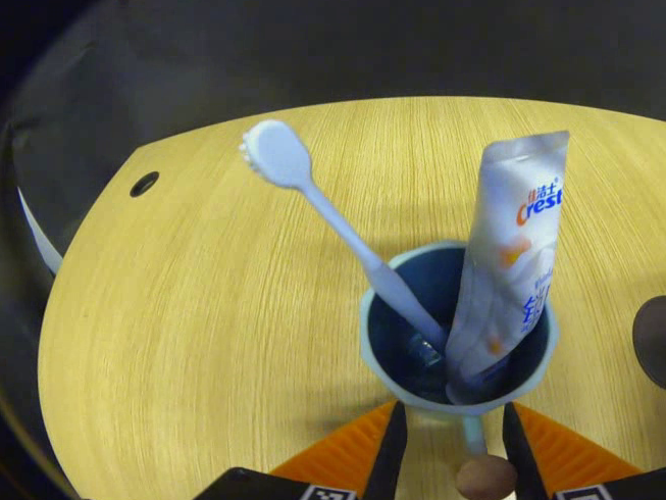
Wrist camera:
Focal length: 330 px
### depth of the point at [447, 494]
It's roughly 144 millimeters from the lens.

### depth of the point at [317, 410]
It's roughly 208 millimeters from the lens.

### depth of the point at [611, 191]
It's roughly 261 millimeters from the lens.

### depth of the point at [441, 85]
It's roughly 380 millimeters from the lens.

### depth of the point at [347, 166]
It's roughly 362 millimeters from the lens.

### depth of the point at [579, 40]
It's roughly 251 millimeters from the lens.

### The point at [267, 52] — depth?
It's about 345 millimeters away.

